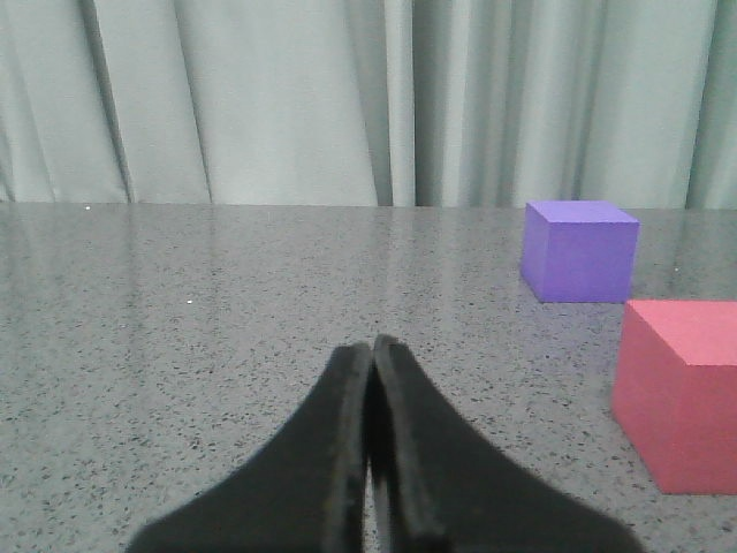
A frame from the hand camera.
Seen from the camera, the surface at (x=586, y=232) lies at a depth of 38.4 centimetres.
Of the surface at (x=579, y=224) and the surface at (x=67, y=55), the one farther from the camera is the surface at (x=67, y=55).
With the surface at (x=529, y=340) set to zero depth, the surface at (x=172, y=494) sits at -12.2 centimetres.
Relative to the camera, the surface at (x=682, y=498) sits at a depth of 22.5 centimetres.
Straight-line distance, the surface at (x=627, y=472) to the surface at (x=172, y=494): 18.7 centimetres.
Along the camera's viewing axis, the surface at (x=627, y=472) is 23.8 centimetres out.
